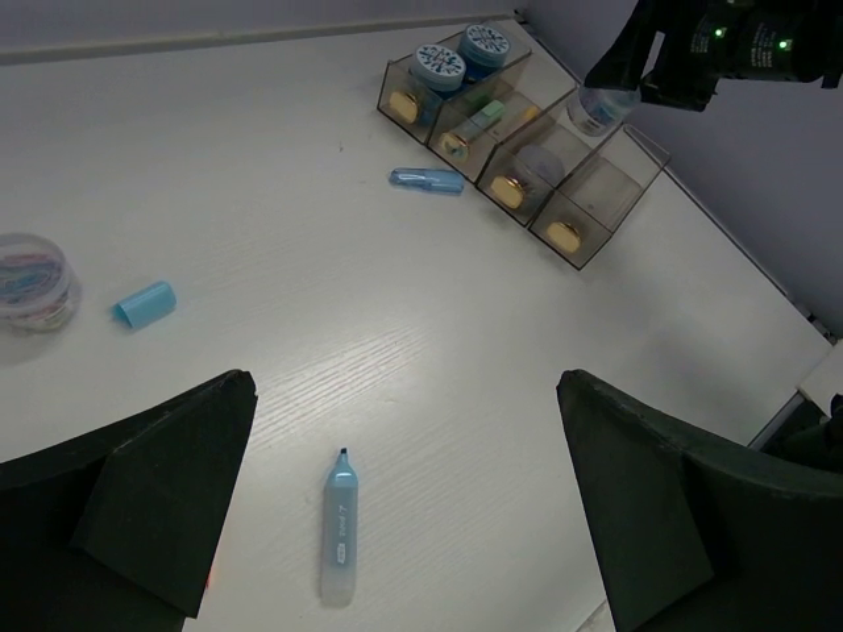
how far ahead along the gripper direction is the light-blue pen at pixel (340, 487)
Use mm.
about 61 mm
how far till the fingertips are even with the short blue cap at pixel (150, 303)
Use mm.
about 178 mm
How far do the fingertips need to slide left or right to match up with the short blue cap at pixel (150, 303), in mm?
204 mm left
On which side, left or right, of the fingers is the light-blue pen at pixel (340, 487)?
left
